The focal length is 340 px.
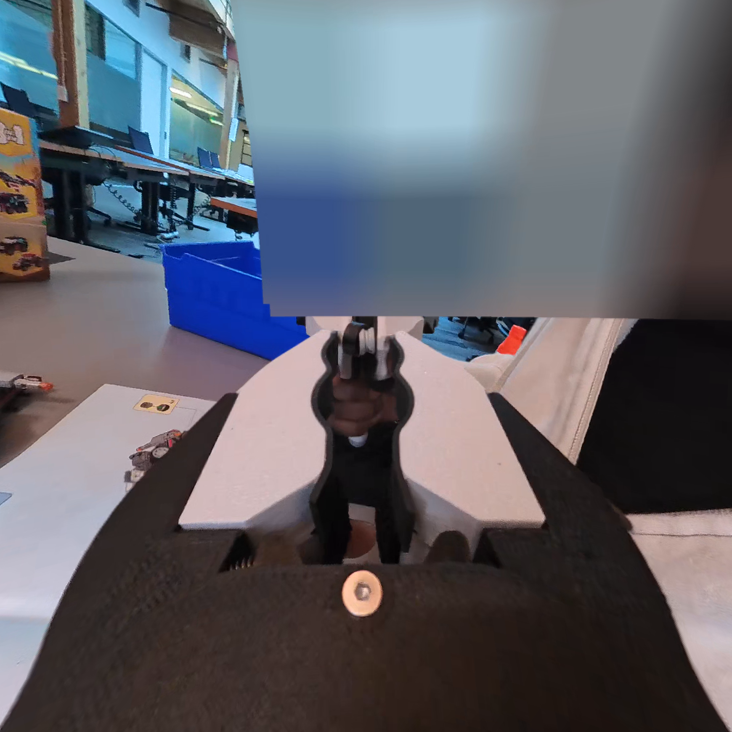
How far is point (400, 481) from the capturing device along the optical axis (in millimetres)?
71

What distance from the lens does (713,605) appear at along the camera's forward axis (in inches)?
5.38

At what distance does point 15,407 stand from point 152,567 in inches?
11.91

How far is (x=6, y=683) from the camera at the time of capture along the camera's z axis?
0.435 feet

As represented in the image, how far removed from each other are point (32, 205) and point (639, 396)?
643mm

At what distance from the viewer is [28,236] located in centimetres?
42.6

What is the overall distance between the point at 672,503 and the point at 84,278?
68.7 centimetres

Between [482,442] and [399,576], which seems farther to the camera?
[482,442]

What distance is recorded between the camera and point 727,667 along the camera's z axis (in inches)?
4.67

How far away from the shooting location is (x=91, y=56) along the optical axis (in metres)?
4.371

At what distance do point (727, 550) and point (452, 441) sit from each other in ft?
0.464

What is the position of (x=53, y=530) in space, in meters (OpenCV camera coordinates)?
(-0.170, 0.090, 0.187)

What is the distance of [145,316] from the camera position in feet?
1.469

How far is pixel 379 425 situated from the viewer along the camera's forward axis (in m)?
0.272

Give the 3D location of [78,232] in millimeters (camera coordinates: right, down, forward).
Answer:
(-2305, -1070, 2724)

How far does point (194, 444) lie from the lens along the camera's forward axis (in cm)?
7.9

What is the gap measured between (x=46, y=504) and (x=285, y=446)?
213 mm

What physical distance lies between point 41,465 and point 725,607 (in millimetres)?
361

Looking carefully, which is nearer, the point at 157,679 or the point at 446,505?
the point at 157,679

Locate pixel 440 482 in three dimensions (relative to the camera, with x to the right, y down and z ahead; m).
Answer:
(0.015, 0.024, 0.070)
